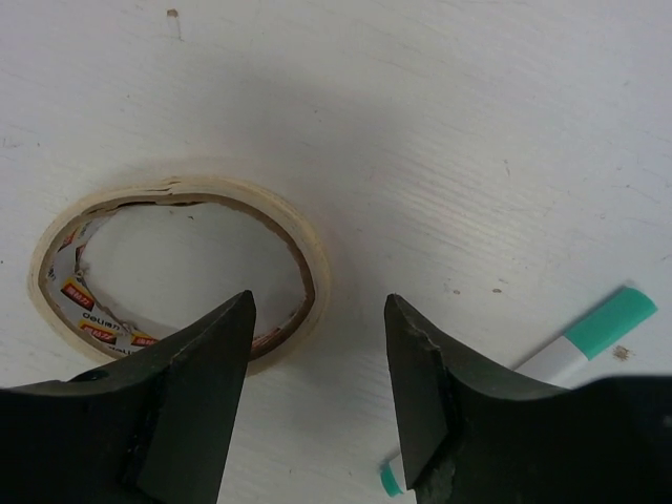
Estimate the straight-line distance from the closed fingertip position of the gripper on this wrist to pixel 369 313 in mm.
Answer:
21

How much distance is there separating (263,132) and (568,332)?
0.135 metres

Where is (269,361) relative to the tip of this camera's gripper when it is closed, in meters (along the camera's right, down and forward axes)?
(-0.018, 0.020, -0.003)

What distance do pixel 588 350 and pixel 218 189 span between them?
143 millimetres

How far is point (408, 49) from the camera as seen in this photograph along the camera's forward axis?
0.139 meters

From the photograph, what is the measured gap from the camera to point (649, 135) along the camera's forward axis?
142mm

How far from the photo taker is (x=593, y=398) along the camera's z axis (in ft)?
0.116

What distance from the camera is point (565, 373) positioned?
15.3 cm

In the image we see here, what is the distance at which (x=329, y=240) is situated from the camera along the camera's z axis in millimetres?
152

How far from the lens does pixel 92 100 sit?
5.73 inches

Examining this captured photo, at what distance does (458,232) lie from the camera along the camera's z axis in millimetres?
150

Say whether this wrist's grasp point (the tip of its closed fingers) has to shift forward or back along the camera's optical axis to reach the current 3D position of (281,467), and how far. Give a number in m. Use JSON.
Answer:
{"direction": "forward", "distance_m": 0.022}

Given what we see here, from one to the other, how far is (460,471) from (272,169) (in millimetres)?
114

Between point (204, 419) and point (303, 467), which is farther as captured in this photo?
point (303, 467)

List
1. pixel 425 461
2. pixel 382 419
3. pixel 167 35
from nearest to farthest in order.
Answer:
pixel 425 461 < pixel 167 35 < pixel 382 419

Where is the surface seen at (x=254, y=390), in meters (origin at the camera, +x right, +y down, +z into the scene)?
(-0.033, 0.053, 0.165)

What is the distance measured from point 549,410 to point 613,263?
136 millimetres

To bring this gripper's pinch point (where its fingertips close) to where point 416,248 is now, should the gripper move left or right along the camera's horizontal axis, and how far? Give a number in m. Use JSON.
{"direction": "right", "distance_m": 0.036}

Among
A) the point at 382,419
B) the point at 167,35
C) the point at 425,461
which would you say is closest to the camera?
the point at 425,461

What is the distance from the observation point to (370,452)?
0.169 m

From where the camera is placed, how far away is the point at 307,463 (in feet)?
0.561

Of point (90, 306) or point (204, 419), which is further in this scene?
point (90, 306)

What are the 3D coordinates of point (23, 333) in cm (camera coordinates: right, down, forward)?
(-12.6, 3.0, 16.4)

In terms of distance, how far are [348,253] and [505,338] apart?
0.227 ft

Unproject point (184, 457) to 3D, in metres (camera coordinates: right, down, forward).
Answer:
(-0.030, 0.039, 0.080)

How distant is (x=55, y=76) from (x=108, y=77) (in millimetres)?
19

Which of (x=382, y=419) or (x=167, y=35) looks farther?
(x=382, y=419)
